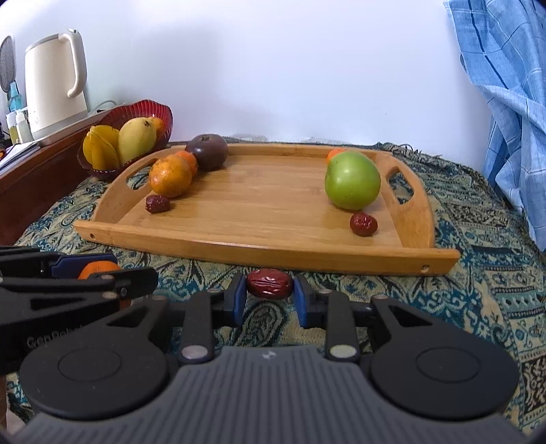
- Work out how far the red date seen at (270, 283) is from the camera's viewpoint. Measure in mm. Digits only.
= 132
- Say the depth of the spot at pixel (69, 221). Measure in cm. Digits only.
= 28
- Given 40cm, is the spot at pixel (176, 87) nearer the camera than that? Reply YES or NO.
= NO
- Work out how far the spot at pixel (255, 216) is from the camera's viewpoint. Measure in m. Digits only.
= 0.26
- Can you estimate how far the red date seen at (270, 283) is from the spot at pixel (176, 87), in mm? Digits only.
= 631
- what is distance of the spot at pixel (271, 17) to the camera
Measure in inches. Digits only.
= 17
